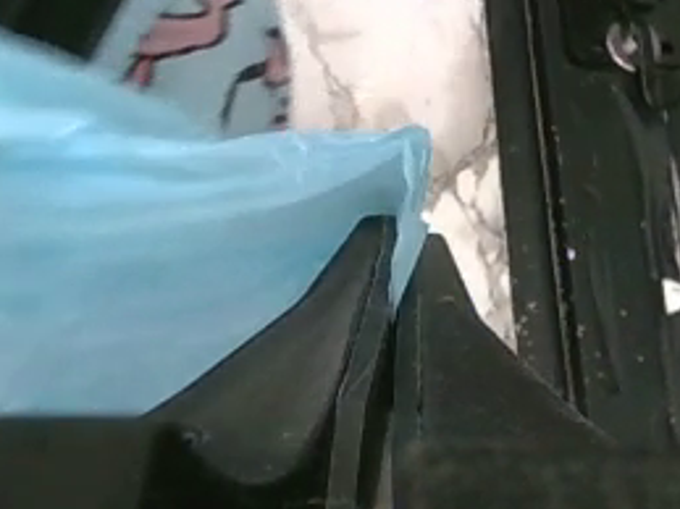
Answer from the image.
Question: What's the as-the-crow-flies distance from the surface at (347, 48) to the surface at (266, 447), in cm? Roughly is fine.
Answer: 42

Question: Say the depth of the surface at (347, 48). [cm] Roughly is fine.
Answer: 48

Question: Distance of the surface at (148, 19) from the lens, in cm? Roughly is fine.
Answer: 31

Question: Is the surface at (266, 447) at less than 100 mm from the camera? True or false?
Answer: True

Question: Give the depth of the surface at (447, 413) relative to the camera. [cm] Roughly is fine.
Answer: 8

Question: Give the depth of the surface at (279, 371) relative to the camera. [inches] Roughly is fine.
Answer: 4

